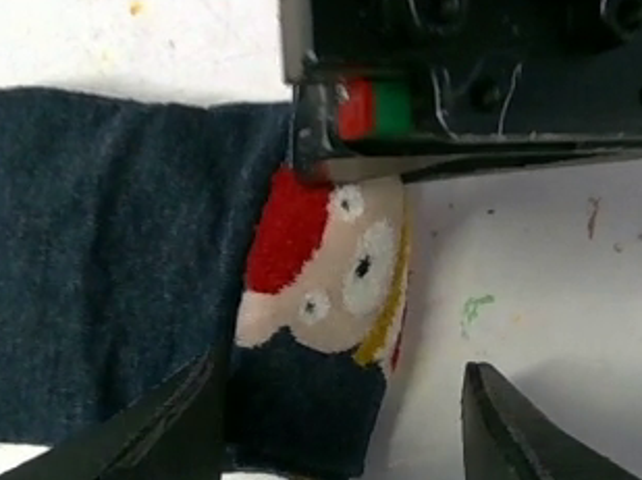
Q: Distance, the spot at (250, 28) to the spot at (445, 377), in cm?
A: 9.3 cm.
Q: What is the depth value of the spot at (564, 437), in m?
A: 0.102 m.
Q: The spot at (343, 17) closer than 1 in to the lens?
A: No.
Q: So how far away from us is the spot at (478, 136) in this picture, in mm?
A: 77 mm.
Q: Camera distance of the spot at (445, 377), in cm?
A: 17.0 cm.
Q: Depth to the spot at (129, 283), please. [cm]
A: 17.7 cm.
